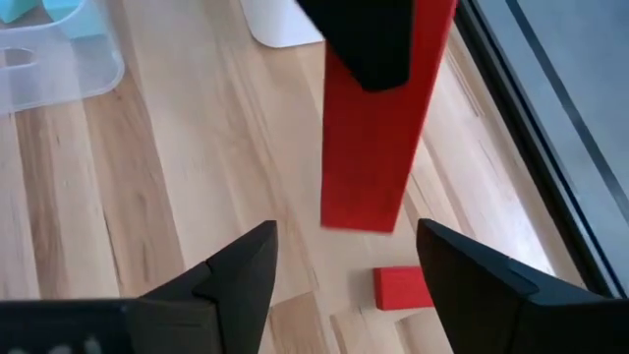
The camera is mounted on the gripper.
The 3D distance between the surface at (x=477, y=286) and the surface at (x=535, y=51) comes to 2041 millimeters.
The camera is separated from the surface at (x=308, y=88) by 289 millimeters.
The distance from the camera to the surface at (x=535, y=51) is 1653 millimeters.
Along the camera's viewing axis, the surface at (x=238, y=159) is 258 millimeters out.
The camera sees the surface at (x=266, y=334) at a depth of 227 millimeters.
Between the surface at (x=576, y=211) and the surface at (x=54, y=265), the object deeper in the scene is the surface at (x=576, y=211).
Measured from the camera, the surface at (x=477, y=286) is 71 millimeters away.
